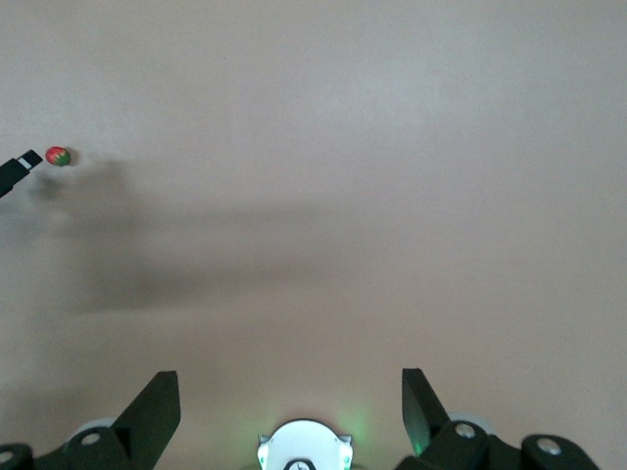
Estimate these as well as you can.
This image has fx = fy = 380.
How far off is the loose berry at pixel (59, 156) from whoever took this picture?
(1) 108.8 cm
(2) 62.0 cm
(2)
Measured from the camera, is point (508, 129) farther than point (51, 371)?
(1) No
(2) Yes
(1)
What is the distance between the camera and point (333, 306)?
(1) 24.6 cm
(2) 14.7 cm
(3) 41.3 cm
(4) 69.2 cm
(4)
Work out which of point (511, 137) and point (182, 427) is closer to the camera.
(1) point (182, 427)
(2) point (511, 137)
(2)
Work out how far point (438, 389) is from the camera's viewpoint.
(1) 42.2 cm
(2) 72.5 cm
(2)
Distance of the loose berry at pixel (59, 156) relative to point (333, 306)?
(1) 34.2 cm
(2) 53.0 cm
(2)
Estimate the camera's range to point (519, 243).
(1) 64.9 cm
(2) 37.3 cm
(3) 21.5 cm
(4) 112.8 cm
(1)
